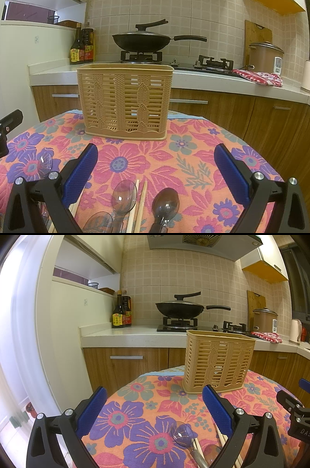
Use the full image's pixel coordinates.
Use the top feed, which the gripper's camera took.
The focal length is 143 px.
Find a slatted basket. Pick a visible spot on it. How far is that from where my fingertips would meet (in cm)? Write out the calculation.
Where the fingertips would meet: at (158, 146), depth ≈ 12.9 cm
Slatted basket: at (125, 104), depth ≈ 26.0 cm
Forward = object depth - fingertip depth = 26.0 - 12.9 = 13.1 cm
Right of the fingertips ≈ -6.0 cm
Down from the fingertips ≈ -4.0 cm
Distance = √(forward² + right² + down²) = √(13.1² + (-6.0)² + (-4.0)²) = 15.0 cm
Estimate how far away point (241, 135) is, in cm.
55.4
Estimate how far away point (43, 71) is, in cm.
51.7
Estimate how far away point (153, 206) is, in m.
0.151
